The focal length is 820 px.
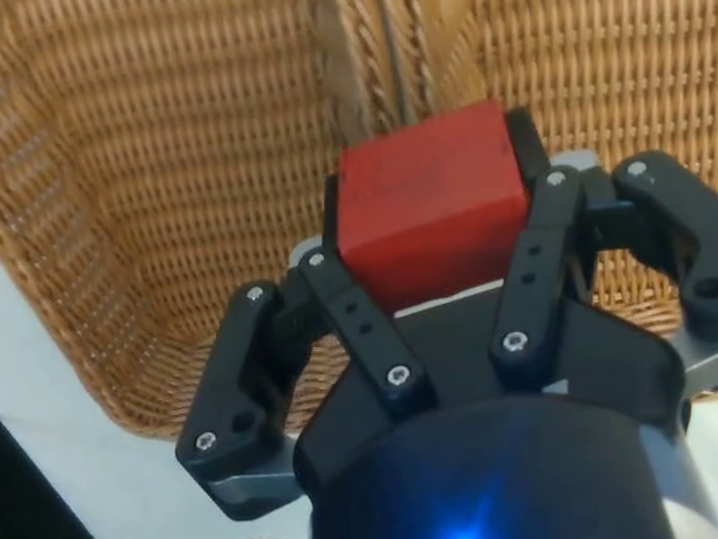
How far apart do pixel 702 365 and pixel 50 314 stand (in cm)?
34.3

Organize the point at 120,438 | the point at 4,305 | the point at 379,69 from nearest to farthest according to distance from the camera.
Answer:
1. the point at 379,69
2. the point at 4,305
3. the point at 120,438

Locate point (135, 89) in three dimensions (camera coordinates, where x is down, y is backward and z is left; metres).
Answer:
(-0.083, -0.383, 0.104)

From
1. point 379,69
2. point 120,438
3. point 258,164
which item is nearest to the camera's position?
point 379,69

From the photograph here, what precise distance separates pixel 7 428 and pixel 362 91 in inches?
16.34

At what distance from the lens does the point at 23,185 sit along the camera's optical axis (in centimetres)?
38.3

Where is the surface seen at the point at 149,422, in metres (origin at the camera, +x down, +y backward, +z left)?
(0.088, -0.472, 0.122)

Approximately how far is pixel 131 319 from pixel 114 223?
0.06 metres

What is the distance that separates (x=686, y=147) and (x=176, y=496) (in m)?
0.45

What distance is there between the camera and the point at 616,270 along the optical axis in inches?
17.50

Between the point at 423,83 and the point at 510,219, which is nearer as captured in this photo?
the point at 510,219

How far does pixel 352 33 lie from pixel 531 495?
0.23 metres

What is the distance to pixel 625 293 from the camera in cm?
45.5

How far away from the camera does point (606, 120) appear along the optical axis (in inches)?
14.96

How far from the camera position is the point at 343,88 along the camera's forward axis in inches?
13.63

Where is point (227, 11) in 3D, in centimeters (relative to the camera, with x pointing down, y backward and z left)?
(-11.0, -35.5, 5.6)

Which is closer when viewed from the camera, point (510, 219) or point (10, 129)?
point (510, 219)

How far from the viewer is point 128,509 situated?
65.8cm

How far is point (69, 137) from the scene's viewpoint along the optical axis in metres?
0.40

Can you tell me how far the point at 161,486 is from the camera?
2.069ft

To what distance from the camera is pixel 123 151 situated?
1.334 feet

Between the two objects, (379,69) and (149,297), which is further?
(149,297)

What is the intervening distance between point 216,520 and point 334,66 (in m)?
0.44
